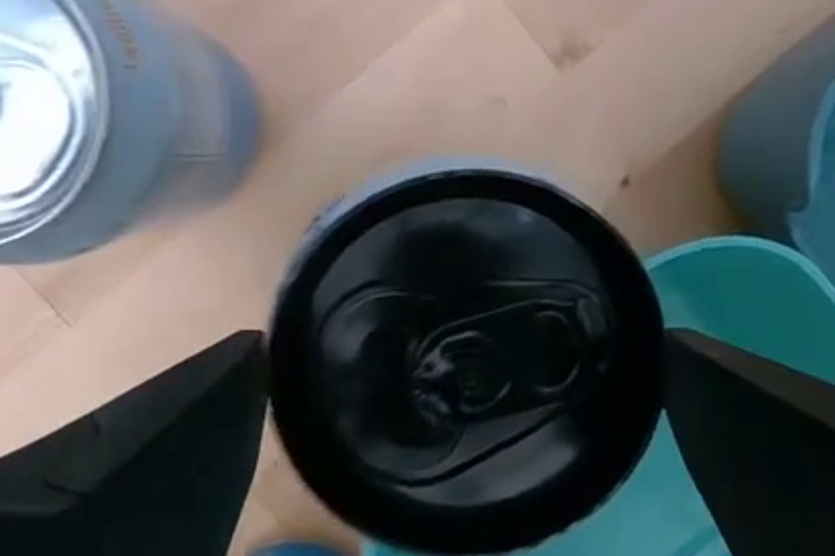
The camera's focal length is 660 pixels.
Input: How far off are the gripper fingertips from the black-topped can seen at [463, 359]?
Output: That's about 19mm.
